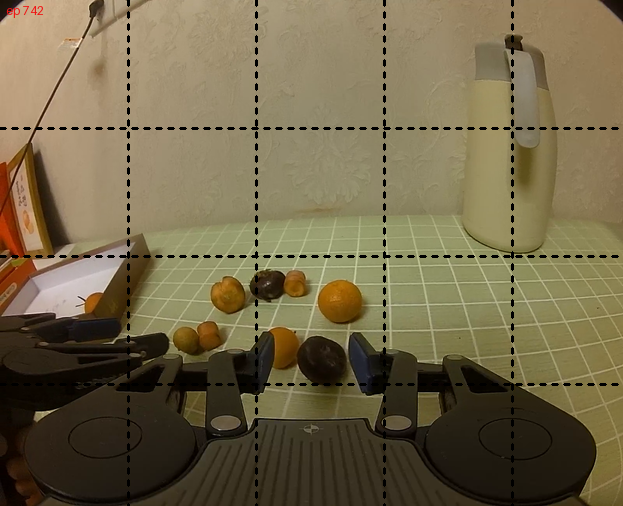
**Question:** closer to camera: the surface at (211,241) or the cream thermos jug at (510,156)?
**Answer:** The cream thermos jug at (510,156) sits closer.

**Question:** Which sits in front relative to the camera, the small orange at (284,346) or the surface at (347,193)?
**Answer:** That's the small orange at (284,346).

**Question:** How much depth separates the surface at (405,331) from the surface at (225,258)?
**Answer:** Something like 0.155 meters.

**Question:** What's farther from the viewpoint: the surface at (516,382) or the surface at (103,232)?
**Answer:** Probably the surface at (103,232).

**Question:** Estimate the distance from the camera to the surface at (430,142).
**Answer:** I'd estimate 0.387 meters.

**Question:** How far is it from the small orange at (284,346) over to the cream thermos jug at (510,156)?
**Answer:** About 0.307 meters apart.

